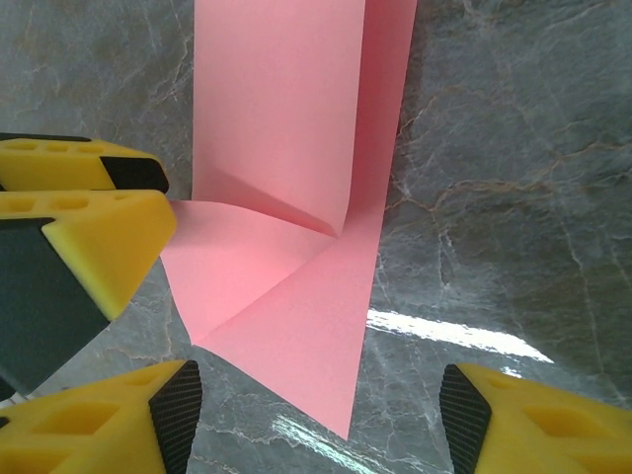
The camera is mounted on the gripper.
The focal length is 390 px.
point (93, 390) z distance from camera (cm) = 7.3
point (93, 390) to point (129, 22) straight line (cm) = 18.2
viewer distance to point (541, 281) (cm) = 9.9
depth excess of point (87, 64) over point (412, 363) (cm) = 9.3
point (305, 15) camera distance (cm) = 12.6
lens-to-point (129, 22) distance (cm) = 18.7
